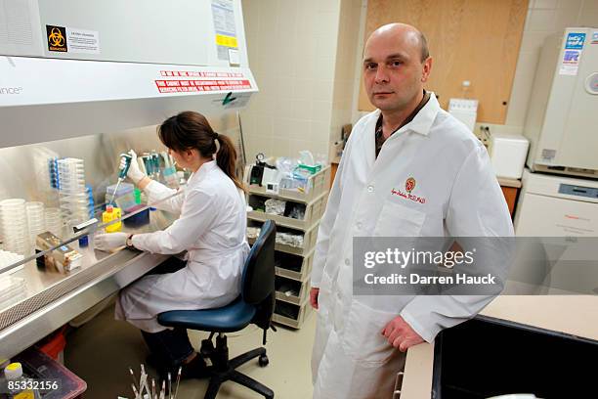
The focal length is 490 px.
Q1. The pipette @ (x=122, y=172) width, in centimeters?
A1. 3.8 centimeters

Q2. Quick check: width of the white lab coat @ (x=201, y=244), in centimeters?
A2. 50.4 centimeters

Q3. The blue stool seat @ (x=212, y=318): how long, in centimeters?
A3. 40.7 centimeters

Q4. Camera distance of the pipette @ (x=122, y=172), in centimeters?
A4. 225.9 centimeters

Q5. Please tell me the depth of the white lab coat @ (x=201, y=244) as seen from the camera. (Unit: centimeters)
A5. 223.2 centimeters

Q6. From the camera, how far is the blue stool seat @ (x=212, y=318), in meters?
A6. 2.096 meters

